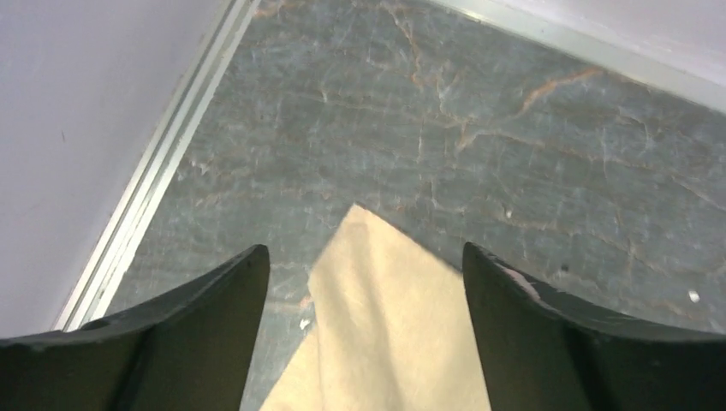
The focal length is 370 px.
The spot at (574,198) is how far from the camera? The depth is 31.4 cm.
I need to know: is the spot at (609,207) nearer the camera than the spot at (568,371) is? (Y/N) N
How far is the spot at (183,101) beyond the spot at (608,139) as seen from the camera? I'd say 6.2 cm.
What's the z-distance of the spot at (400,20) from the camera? Roughly 35.0 cm.
